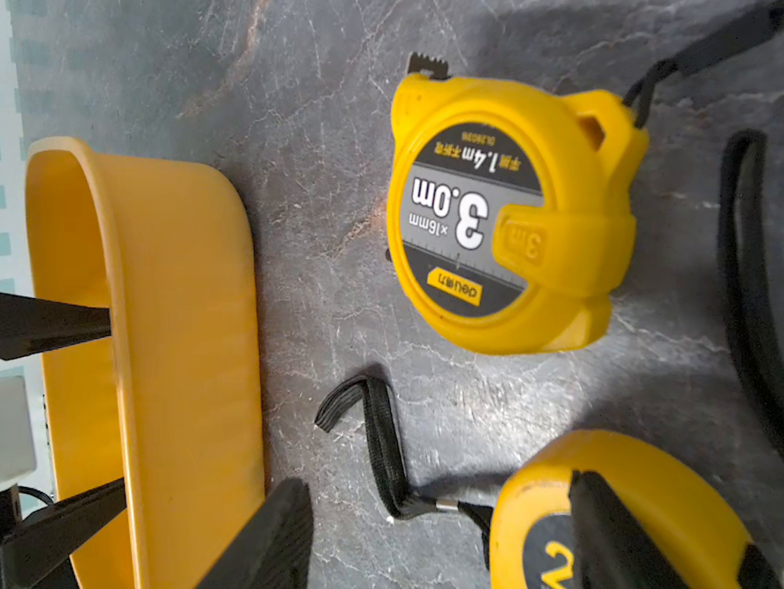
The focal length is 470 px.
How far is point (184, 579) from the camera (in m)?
0.205
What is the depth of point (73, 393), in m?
0.298
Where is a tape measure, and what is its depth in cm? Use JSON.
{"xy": [509, 220], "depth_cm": 9.7}
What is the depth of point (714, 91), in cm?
9.9
